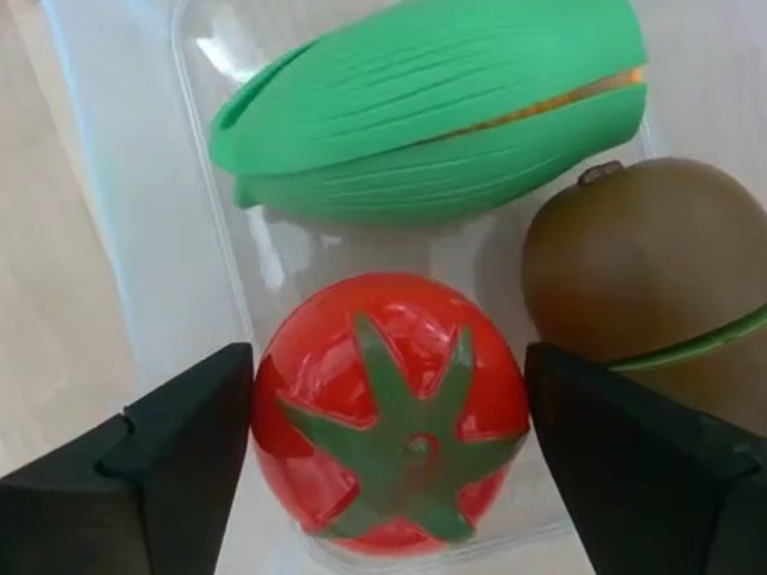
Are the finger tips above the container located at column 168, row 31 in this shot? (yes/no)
no

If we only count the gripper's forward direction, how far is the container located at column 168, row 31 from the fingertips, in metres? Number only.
0.067

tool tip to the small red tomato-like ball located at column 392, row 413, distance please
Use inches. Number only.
0.7

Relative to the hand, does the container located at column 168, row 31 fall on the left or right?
left

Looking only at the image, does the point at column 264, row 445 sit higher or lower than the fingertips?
lower

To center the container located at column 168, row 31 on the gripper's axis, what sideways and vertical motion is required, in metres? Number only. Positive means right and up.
(-0.059, 0.068)

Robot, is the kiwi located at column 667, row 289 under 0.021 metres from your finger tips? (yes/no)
no

